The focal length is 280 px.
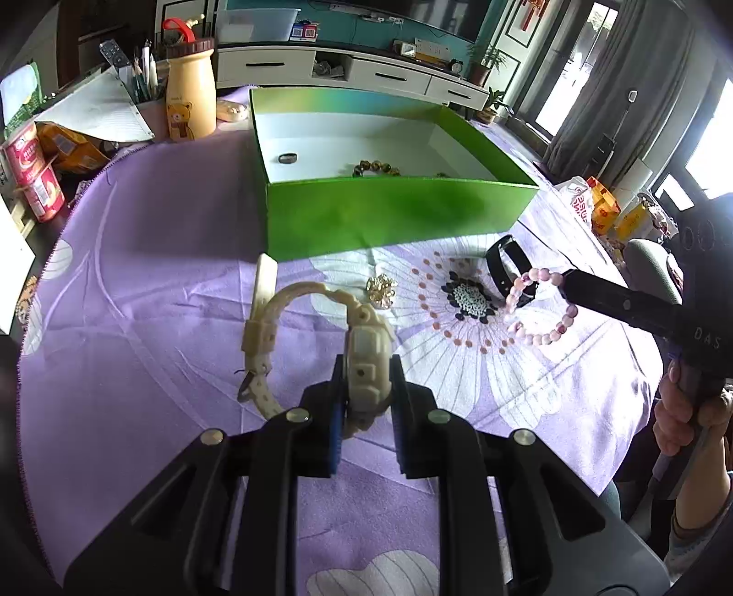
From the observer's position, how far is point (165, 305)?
0.522 feet

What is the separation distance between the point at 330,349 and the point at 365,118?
305 millimetres

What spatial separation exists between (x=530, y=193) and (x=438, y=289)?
0.511ft

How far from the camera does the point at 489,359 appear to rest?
0.660ft

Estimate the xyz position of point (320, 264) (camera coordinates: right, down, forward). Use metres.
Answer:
(-0.035, -0.020, 0.212)

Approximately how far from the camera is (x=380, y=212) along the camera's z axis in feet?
0.65

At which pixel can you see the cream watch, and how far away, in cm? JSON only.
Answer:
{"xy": [367, 349], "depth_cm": 9.3}

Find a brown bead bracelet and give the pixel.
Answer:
(377, 168)

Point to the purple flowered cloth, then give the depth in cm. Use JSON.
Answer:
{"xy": [138, 275], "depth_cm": 16.3}

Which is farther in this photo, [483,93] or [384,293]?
[483,93]

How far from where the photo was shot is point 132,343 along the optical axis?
137 mm

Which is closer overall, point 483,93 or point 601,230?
point 601,230

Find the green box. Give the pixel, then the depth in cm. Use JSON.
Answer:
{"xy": [394, 216], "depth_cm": 20.9}

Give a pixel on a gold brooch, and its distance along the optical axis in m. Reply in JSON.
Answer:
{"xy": [381, 289], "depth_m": 0.202}

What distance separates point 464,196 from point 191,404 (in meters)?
0.25

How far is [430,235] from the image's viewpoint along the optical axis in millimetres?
252

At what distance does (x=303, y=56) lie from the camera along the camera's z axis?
1224 mm

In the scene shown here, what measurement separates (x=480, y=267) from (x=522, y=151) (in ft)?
8.19

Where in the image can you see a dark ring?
(287, 158)

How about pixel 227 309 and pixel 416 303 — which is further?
pixel 416 303

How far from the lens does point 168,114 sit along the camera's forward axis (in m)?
0.24

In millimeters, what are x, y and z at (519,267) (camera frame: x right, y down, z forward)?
(162, -24, 267)

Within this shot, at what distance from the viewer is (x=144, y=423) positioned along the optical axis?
0.373 feet
